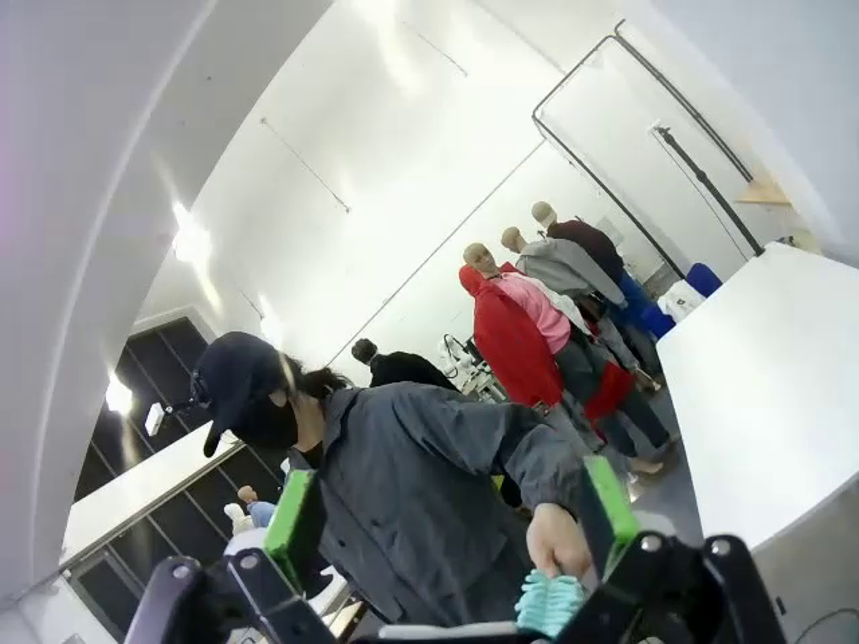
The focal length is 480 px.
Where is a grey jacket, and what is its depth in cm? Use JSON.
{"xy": [559, 262], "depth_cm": 337.8}
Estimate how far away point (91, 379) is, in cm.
245.9
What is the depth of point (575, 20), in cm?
378.3
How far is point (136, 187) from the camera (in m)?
1.715
